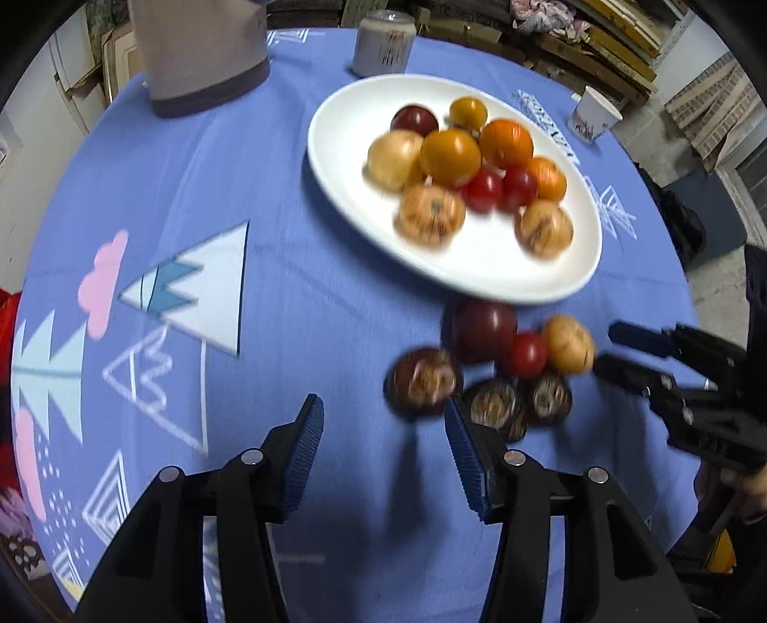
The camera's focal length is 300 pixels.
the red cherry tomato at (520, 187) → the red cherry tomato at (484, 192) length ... 3 cm.
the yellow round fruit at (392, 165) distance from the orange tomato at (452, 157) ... 4 cm.
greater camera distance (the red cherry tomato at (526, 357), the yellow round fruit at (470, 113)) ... The yellow round fruit.
